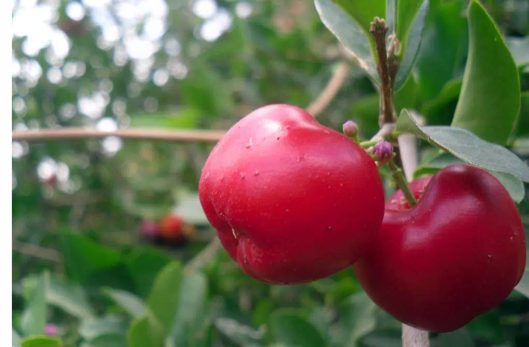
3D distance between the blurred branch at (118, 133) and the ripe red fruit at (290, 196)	8.1 centimetres.
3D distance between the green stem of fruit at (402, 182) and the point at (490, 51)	2.0 centimetres.
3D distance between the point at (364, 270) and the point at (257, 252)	1.5 centimetres.
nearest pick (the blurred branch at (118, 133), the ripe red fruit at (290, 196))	The ripe red fruit.
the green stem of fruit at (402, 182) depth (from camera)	8.7 centimetres.
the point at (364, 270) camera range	8.9 centimetres.
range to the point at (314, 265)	8.1 centimetres.
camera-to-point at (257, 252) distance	8.3 centimetres.
